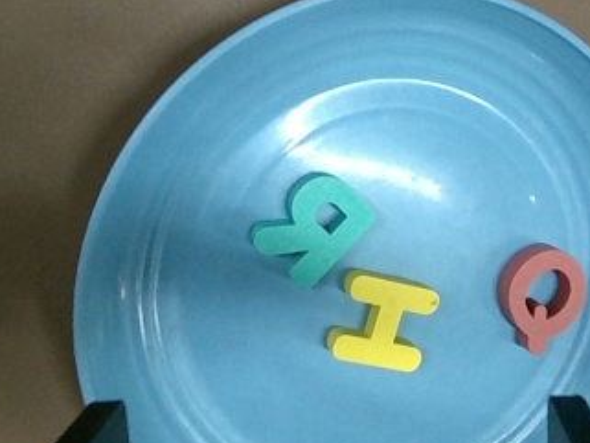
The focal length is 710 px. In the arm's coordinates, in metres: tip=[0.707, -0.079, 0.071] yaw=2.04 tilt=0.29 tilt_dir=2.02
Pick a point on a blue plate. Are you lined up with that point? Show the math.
Blue plate: pixel (219, 442)
Where the gripper would land: (288, 308)
Error right in the image ≈ -0.023 m
Error up in the image ≈ -0.040 m
Image right, in the arm's axes = (cos(yaw), sin(yaw)) = (cos(2.04), sin(2.04)) = (-0.452, 0.892)
Image up, in the arm's axes = (-sin(yaw), cos(yaw)) = (-0.892, -0.452)
Move = error right · image right + error up · image up = -0.023 · (-0.452, 0.892) + (-0.040) · (-0.892, -0.452) = (0.046, -0.002) m
New position = tip + move = (0.707, -0.079) + (0.046, -0.002) = (0.753, -0.081) m
Distance to move = √(0.046² + (-0.002)²) = 0.046 m
Lined up (within 0.02 m)? 0.046 ≥ 0.02, so no
